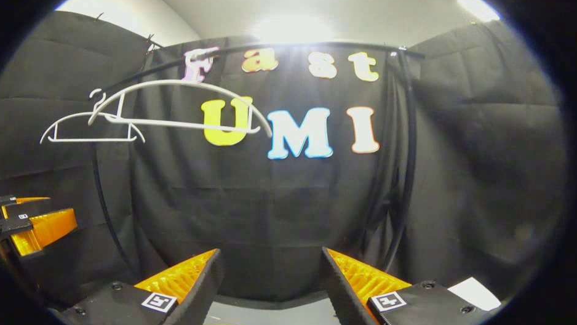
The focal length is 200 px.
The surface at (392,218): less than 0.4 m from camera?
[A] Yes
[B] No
B

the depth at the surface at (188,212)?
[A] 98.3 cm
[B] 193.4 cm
A

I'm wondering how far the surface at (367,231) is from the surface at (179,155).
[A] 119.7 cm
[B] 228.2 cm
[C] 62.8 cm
A

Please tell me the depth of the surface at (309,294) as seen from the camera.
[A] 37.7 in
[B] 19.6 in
A

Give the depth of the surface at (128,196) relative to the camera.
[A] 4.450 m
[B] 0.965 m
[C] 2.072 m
B

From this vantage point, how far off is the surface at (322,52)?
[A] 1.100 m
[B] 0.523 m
A

